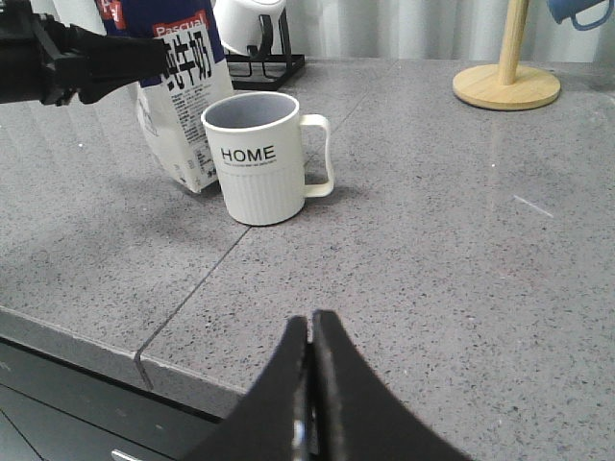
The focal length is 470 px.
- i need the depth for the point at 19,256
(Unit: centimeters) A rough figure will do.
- Depth: 43 cm.
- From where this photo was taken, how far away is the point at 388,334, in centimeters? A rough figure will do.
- 31 cm or so.
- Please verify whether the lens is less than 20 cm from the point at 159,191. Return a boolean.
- False
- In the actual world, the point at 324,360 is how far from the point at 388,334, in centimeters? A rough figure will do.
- That's roughly 23 cm.
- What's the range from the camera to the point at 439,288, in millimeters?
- That's 343 mm.
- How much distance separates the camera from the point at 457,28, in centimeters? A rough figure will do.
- Somewhere near 74 cm.
